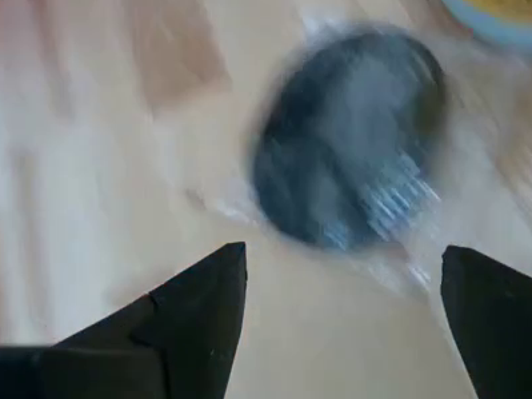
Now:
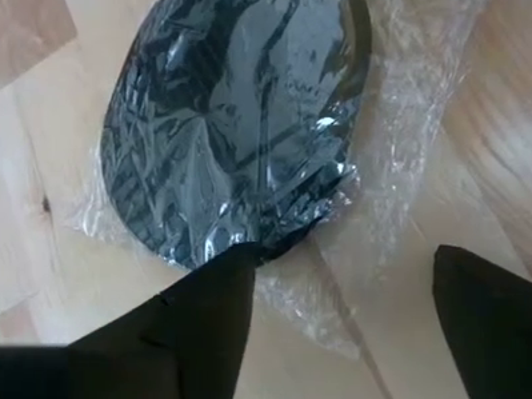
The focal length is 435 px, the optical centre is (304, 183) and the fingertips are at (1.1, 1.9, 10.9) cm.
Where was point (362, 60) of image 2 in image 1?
[441, 115]
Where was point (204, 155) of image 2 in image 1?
[323, 169]
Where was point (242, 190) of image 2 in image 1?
[348, 196]
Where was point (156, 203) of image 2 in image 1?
[290, 202]
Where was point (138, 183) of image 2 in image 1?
[275, 186]
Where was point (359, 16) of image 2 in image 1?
[439, 85]
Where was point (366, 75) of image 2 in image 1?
[443, 126]
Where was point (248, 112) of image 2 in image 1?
[357, 142]
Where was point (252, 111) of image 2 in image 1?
[360, 142]
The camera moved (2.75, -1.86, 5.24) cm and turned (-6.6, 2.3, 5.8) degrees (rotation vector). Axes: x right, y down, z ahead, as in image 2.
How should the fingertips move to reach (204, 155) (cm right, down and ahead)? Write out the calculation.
Match in image 1: (323, 169)
Lens distortion: small
Corrected for the turn = (323, 169) rotated by (6.6, -2.3, -5.8) degrees = (302, 118)
Shift in x = 302 − 204 = 98 px
Pixels from centre = 302 − 304 = -2 px
Depth = (focal length × move right − pixels from centre × move ahead) / shift = (435 × 2.75 − (-2) × 5.24) / 98 = (1196.25 − (-10.48)) / 98 = 1206.73 / 98 = 12.3 cm
Right of the camera = (x − centre x) × depth / focal length = (204 − 304) × 12.3 / 435 = -2.8 cm
Down from the camera = (y − centre y) × depth / focal length = (155 − 183) × 12.3 / 435 = -0.8 cm
Offset = (right, down, depth) − fingertips = (-2.8, -0.8, 12.3) − (1.1, 1.9, 10.9) = (-3.9, -2.7, 1.4) cm
Between the fingers? no
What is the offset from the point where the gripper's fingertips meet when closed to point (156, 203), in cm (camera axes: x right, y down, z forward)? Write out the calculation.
Match in image 1: (290, 202)
Lens distortion: small
Corrected for the turn = (290, 202) rotated by (6.6, -2.3, -5.8) degrees = (272, 154)
Shift in x = 272 − 156 = 116 px
Pixels from centre = 272 − 304 = -32 px
Depth = (focal length × move right − pixels from centre × move ahead) / shift = (435 × 2.75 − (-32) × 5.24) / 116 = (1196.25 − (-167.68)) / 116 = 1363.93 / 116 = 11.8 cm
Right of the camera = (x − centre x) × depth / focal length = (156 − 304) × 11.8 / 435 = -4.0 cm
Down from the camera = (y − centre y) × depth / focal length = (203 − 183) × 11.8 / 435 = 0.5 cm
Offset = (right, down, depth) − fingertips = (-4.0, 0.5, 11.8) − (1.1, 1.9, 10.9) = (-5.1, -1.4, 0.9) cm
Between the fingers? no
